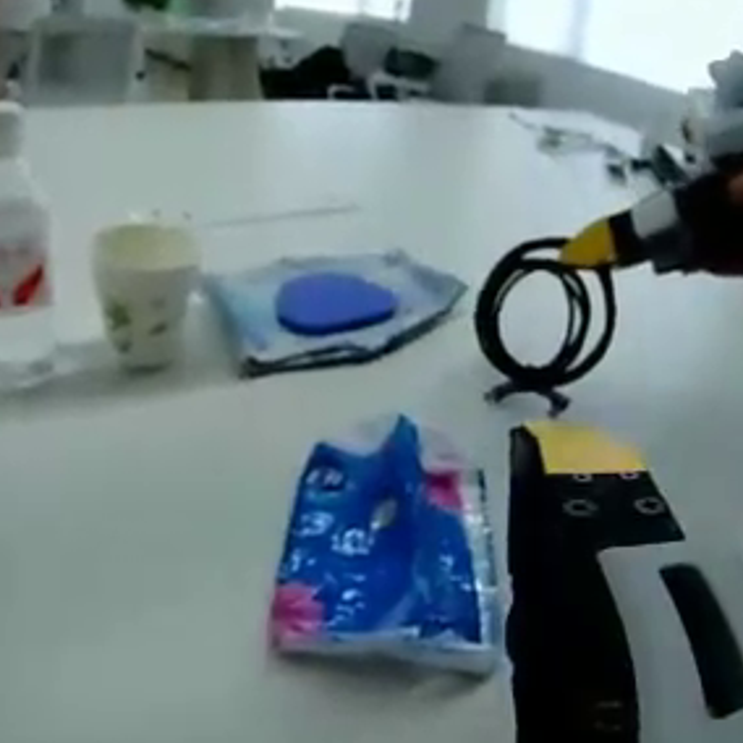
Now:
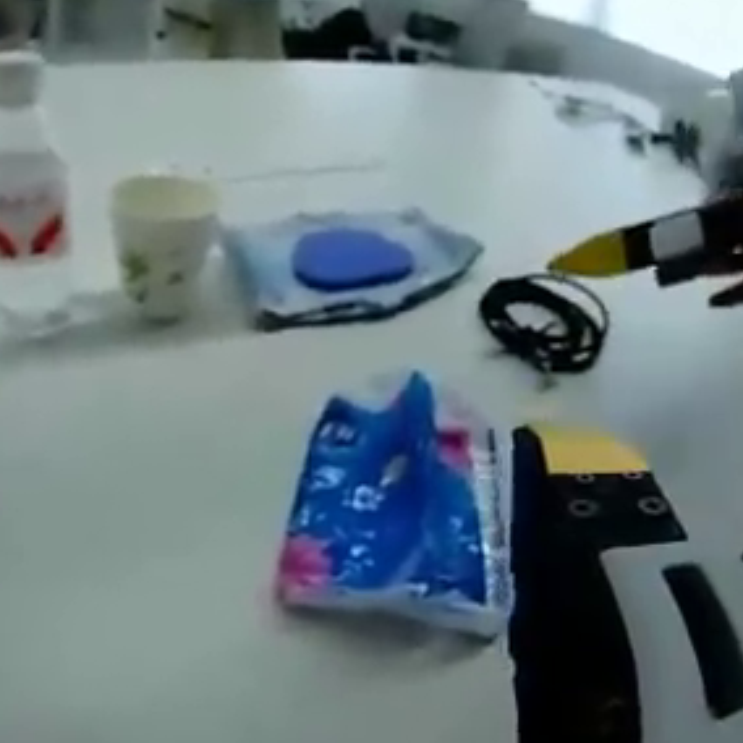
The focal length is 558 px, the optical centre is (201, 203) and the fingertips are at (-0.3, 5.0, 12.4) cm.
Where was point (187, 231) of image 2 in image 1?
[168, 281]
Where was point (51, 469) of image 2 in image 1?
[39, 520]
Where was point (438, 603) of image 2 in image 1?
[432, 644]
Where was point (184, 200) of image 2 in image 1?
[165, 250]
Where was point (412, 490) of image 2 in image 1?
[402, 533]
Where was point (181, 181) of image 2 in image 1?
[163, 229]
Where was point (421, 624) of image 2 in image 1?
[416, 665]
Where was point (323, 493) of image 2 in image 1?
[312, 539]
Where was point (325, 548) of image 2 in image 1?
[316, 593]
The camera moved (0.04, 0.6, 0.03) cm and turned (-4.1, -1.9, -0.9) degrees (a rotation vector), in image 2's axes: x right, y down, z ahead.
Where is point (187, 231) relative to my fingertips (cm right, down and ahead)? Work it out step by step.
Same point in image 1: (168, 281)
Lens distortion: small
Corrected for the turn = (168, 281) rotated by (4.1, 1.9, 0.9) degrees = (186, 240)
Disparity in y = 240 - 231 = 9 px, too small to triangulate
Estimated depth ~ 33.8 cm
Right of the camera = (x - centre x) * depth / focal length = (187 - 201) * 33.8 / 558 = -0.8 cm
Down from the camera = (y - centre y) * depth / focal length = (231 - 203) * 33.8 / 558 = 1.7 cm
Offset = (right, down, depth) - fingertips = (-0.8, 1.7, 33.8) - (-0.3, 5.0, 12.4) = (-0.5, -3.3, 21.4) cm
Would the fingertips close on that exact spot? no
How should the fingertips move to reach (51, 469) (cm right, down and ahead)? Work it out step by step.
Same point in image 1: (39, 520)
Lens distortion: too large to triangulate
Estimated depth ~ 25.2 cm
Right of the camera ~ -7.6 cm
Down from the camera ~ 13.5 cm
Offset = (right, down, depth) - fingertips = (-7.6, 13.5, 25.2) - (-0.3, 5.0, 12.4) = (-7.3, 8.5, 12.8) cm
Would the fingertips close on that exact spot? no
